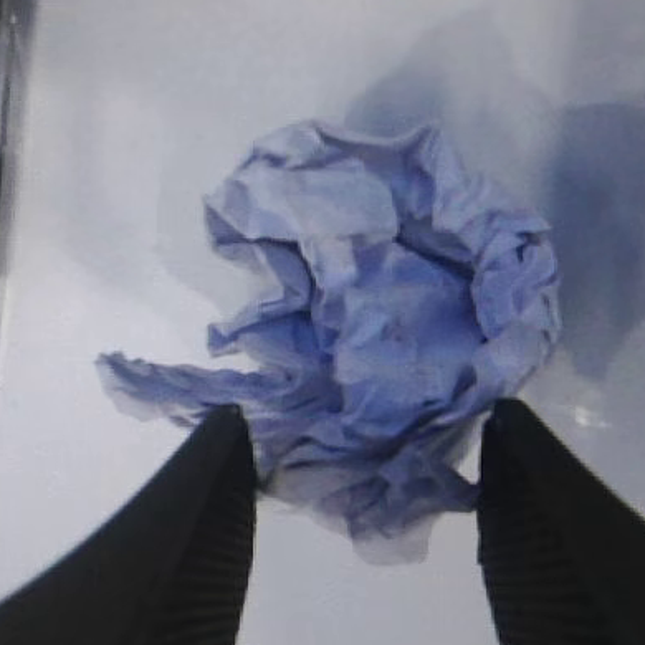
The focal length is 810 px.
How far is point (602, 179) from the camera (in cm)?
14.1
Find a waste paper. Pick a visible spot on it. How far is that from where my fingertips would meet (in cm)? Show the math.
Where the fingertips would meet: at (360, 425), depth ~ 12.1 cm
Waste paper: at (391, 336), depth ~ 11.8 cm
Forward = object depth - fingertip depth = 11.8 - 12.1 = -0.3 cm
Right of the fingertips ~ 0.4 cm
Down from the fingertips ~ -1.4 cm
Total distance = sqrt(forward**2 + right**2 + down**2) = sqrt((-0.3)**2 + 0.4**2 + (-1.4)**2) = 1.5 cm
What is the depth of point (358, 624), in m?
0.192
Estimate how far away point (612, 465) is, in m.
0.160
